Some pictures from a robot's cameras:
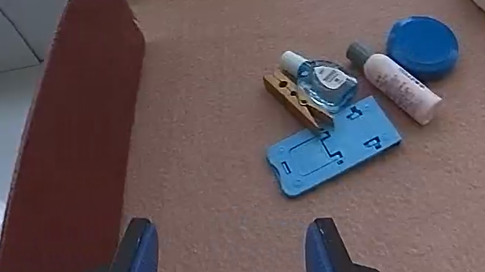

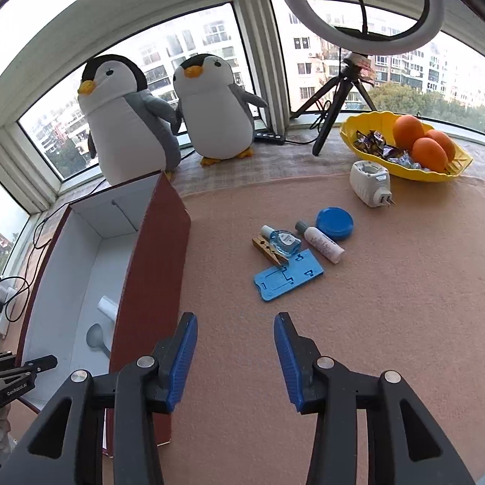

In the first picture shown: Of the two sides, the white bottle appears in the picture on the right.
